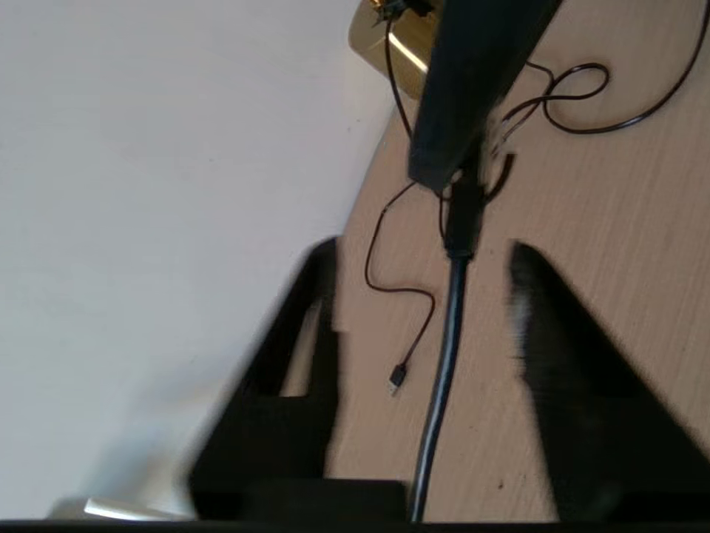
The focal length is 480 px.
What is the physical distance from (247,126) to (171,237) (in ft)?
0.476

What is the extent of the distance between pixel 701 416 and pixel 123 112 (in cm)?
52.7

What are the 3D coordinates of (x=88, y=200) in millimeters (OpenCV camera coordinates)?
(-251, -62, 469)

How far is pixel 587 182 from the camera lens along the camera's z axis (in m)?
0.375

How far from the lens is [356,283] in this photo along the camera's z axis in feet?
1.851

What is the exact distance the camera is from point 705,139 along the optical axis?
0.316 m

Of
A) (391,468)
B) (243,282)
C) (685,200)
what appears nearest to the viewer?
(685,200)

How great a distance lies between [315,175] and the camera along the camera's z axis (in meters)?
0.585

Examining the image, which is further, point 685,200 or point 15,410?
point 15,410

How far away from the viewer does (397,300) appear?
1.637 feet

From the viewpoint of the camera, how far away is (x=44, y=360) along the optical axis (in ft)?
1.510

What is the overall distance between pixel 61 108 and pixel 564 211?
453 mm

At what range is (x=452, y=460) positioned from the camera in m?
0.375

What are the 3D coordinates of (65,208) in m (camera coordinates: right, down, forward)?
(-0.267, -0.054, 0.460)

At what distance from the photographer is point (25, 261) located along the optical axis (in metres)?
0.447

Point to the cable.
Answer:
(450,333)

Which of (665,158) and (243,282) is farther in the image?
(243,282)

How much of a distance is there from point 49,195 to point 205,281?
161 millimetres
